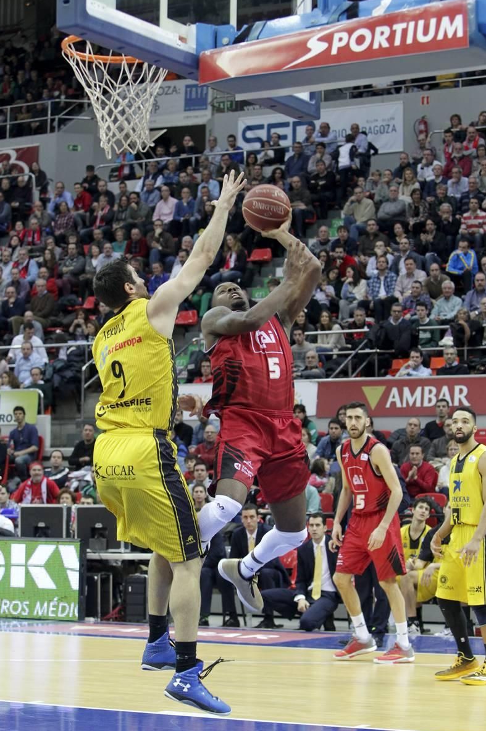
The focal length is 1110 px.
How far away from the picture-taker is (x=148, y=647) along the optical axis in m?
5.94

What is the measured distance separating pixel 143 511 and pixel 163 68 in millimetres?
4366

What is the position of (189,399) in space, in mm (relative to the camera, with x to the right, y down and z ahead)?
(-319, 206, 6687)

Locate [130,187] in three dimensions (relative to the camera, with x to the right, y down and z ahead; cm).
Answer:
(-235, -373, 2329)

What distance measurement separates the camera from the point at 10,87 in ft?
89.8

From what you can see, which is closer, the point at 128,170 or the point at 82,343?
the point at 82,343

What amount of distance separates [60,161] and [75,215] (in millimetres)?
3665

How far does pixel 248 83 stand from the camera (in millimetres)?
8351

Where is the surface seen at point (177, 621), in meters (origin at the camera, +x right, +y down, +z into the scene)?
(-0.32, 1.26, 5.48)

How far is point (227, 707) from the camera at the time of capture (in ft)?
17.6

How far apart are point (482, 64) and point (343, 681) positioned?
4445mm

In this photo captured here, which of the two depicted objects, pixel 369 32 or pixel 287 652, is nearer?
pixel 369 32

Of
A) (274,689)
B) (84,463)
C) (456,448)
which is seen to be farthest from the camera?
(84,463)

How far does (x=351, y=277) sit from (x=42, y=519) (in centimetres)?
643

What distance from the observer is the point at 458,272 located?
16.4 m

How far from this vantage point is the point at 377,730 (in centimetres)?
560

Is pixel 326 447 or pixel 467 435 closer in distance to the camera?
pixel 467 435

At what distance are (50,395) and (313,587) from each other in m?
7.69

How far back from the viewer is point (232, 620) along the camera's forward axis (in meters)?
12.2

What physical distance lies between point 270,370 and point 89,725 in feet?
7.27

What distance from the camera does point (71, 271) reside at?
66.3ft

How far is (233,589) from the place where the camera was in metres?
12.4

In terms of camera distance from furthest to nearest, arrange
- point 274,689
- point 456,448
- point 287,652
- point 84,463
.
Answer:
1. point 84,463
2. point 456,448
3. point 287,652
4. point 274,689
